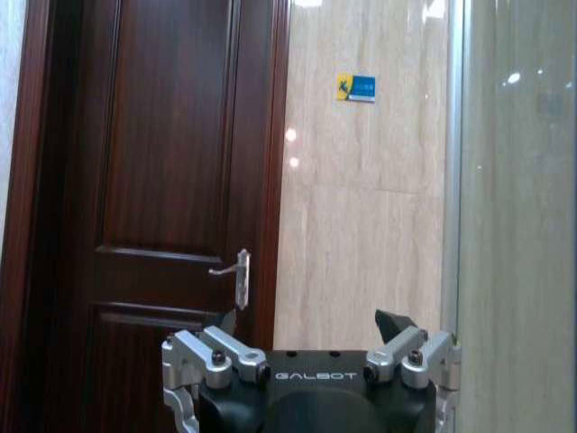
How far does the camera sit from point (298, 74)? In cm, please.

It's about 93.4 cm away.

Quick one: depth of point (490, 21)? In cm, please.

Somewhere near 88.3 cm.

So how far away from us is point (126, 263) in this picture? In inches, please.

Maybe 38.6 in.

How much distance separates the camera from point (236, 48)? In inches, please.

Looks like 40.7 in.

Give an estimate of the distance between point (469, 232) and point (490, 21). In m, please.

Close to 0.497 m.

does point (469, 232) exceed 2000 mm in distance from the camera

No

